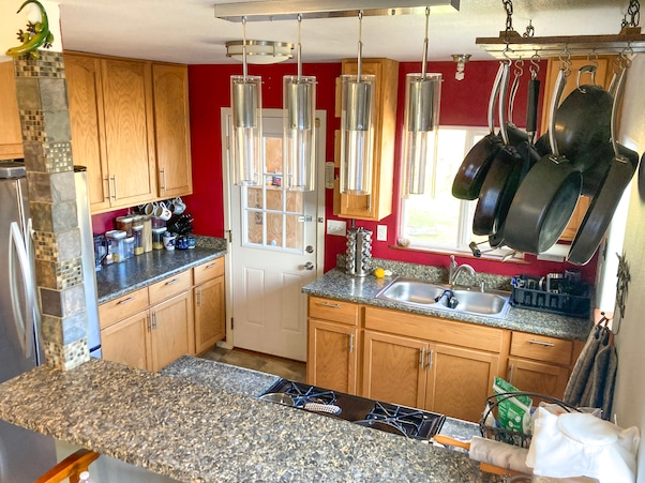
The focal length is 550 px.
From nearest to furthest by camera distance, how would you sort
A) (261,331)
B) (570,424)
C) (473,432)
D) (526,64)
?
(570,424), (473,432), (526,64), (261,331)

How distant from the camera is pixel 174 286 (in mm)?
4106

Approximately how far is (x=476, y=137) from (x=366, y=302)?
4.36ft

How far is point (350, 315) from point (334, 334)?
0.64ft

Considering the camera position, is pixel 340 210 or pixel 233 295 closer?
pixel 340 210

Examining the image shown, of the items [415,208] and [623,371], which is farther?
[415,208]

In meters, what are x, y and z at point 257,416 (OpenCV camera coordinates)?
(-0.17, 0.46, 1.45)

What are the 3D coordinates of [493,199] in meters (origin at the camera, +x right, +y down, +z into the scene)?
(0.43, -0.11, 1.38)

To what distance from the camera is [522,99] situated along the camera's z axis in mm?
3459

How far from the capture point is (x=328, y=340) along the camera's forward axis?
372 cm

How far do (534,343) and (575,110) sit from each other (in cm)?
206

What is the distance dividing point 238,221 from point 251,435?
10.9ft

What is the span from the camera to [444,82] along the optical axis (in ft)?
12.0

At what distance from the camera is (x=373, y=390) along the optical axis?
3634 millimetres

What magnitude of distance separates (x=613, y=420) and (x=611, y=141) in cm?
73

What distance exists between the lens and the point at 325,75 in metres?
4.01

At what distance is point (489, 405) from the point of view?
1.42 metres

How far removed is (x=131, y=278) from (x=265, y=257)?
112cm

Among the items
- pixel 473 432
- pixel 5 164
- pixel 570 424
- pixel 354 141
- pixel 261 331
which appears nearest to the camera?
pixel 570 424

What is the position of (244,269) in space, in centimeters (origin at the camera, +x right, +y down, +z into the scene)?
(-65, 23, 462)

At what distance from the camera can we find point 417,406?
352 centimetres

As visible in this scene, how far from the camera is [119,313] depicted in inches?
142
